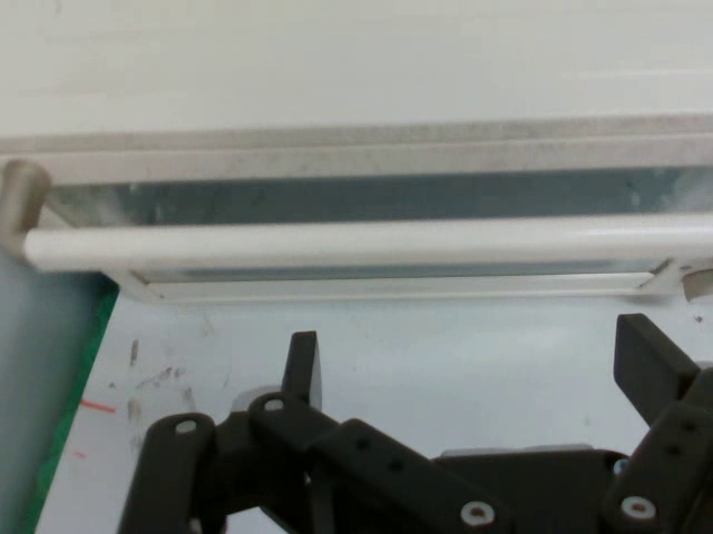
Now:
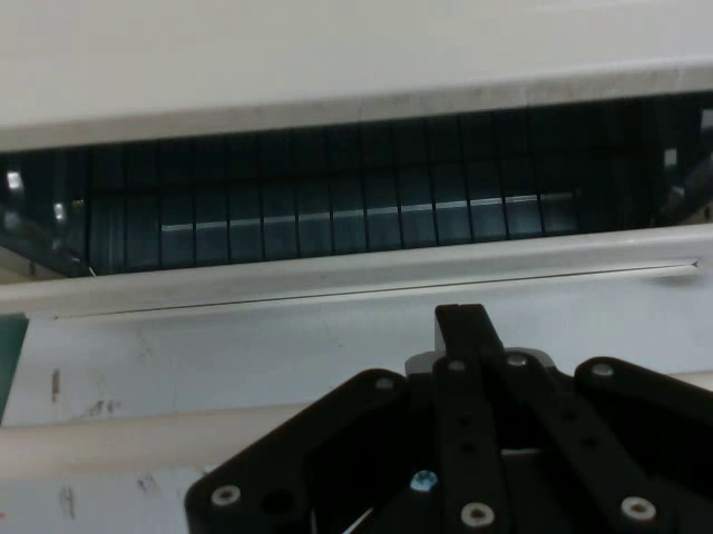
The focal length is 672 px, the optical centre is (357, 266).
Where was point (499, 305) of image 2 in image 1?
[499, 311]
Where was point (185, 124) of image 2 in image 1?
[294, 136]
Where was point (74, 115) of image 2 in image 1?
[228, 126]
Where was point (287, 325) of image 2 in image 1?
[325, 317]
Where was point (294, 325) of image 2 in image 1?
[330, 317]
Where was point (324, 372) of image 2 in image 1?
[352, 356]
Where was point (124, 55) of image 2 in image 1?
[260, 92]
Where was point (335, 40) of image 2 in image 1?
[391, 90]
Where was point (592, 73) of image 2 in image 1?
[547, 119]
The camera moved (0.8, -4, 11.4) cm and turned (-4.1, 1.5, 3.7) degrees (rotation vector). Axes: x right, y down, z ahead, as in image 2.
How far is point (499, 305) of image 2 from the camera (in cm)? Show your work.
In image 1: (499, 311)
Lens distortion: small
Without the rotation = (499, 311) rotated by (4.1, -1.5, -3.7) degrees = (482, 254)
Parallax in y = 254 - 305 = -51 px
Pixels from centre = 254 - 266 = -12 px
Depth = (focal length × move down - pixels from centre × move ahead) / parallax = (672 × (-4) - (-12) × 11.4) / (-51) = (-2688 - (-136.8)) / (-51) = -2551.2 / (-51) = 50.0 cm
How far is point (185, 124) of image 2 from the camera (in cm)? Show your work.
In image 1: (294, 136)
Lens distortion: small
Without the rotation = (294, 136) rotated by (4.1, -1.5, -3.7) degrees = (265, 90)
Parallax in x = 265 - 185 = 80 px
Pixels from centre = 265 - 357 = -92 px
Depth = (focal length × move right - pixels from centre × move ahead) / parallax = (672 × 0.8 - (-92) × 11.4) / 80 = (537.6 - (-1048.8)) / 80 = 1586.4 / 80 = 19.8 cm
